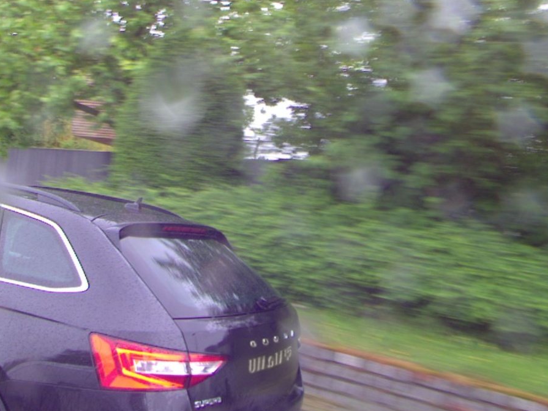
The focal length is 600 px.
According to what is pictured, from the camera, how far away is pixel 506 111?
22.4ft

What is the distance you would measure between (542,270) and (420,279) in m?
1.09

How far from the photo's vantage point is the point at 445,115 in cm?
621

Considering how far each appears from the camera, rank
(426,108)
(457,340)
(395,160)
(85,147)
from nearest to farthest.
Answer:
(457,340)
(426,108)
(395,160)
(85,147)

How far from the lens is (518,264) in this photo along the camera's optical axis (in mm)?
6142

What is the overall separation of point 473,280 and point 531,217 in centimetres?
132

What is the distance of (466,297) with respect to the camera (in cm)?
600

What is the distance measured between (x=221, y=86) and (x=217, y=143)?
886 millimetres

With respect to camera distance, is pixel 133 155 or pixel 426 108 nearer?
pixel 426 108

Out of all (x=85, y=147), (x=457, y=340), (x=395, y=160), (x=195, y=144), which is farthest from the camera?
(x=85, y=147)

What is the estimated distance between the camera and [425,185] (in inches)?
282

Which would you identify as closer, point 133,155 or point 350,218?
point 350,218

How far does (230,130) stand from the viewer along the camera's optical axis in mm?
9162

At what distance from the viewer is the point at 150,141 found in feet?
29.3

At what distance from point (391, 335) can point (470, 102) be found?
2629 millimetres

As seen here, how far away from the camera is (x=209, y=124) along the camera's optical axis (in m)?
8.88

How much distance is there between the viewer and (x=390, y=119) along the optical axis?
823 cm

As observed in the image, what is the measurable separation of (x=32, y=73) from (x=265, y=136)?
514 cm

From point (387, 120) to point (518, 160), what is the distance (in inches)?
56.1

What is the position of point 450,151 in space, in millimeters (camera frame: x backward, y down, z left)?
(-6743, -553, -1856)

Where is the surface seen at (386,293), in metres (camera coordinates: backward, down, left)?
(-6.73, 0.91, -1.18)

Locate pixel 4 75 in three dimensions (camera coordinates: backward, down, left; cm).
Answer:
(-1149, -250, 538)

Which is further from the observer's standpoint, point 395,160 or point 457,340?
point 395,160
